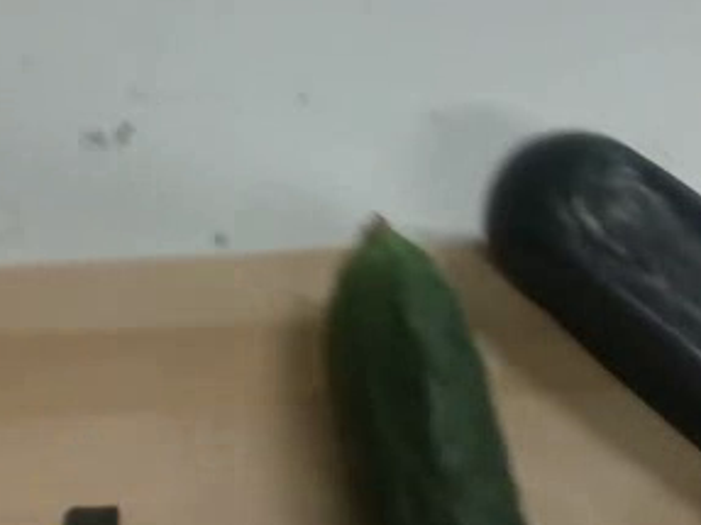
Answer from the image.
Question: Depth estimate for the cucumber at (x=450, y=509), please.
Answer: 338 mm

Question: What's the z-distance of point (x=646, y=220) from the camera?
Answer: 361 mm

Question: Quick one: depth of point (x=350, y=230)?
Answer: 410 mm

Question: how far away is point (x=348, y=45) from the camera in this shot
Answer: 432 mm

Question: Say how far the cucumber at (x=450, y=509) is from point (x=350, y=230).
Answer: 100 mm

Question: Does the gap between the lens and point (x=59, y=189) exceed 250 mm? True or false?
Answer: true

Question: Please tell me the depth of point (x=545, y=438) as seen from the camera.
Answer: 380 mm

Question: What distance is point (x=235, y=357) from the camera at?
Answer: 383 mm

